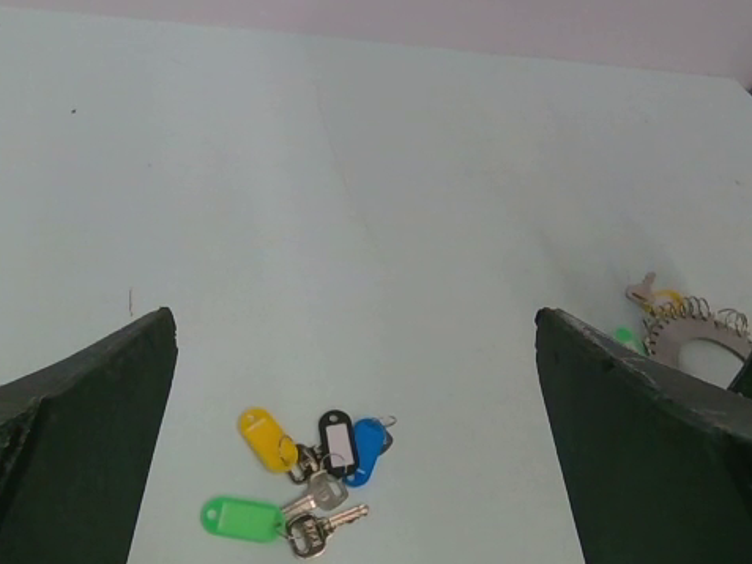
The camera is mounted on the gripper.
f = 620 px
Question: To reach the blue tag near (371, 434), which way would the green-tagged key near (226, 515) need to slide across the image, right or left?
Answer: right

Question: Should the yellow-tagged key near (262, 430) be moved right or left so that it lands in the horizontal middle of the photo?
Answer: right

Question: In image coordinates, must the green-tagged key near (226, 515) move up or down to reach the yellow-tagged key near (262, 430)?
Answer: up

